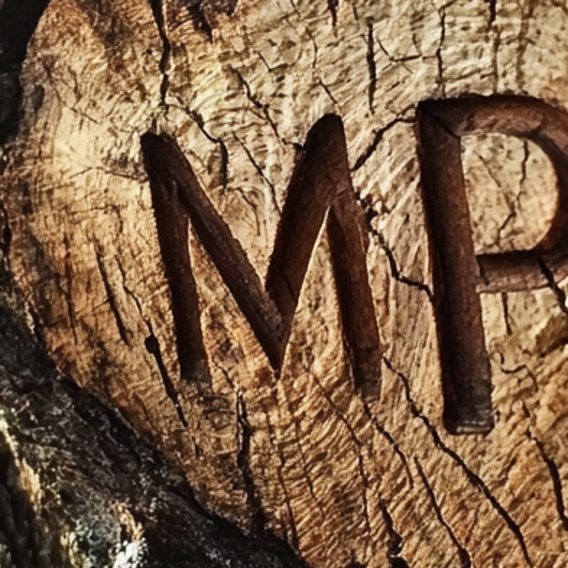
Guess how far the carved initials located at (347, 243) is from the lens. Give it in millimetres.
406 mm.
What depth does the camera see the carved heart shape at (millimetres)?
383 mm.
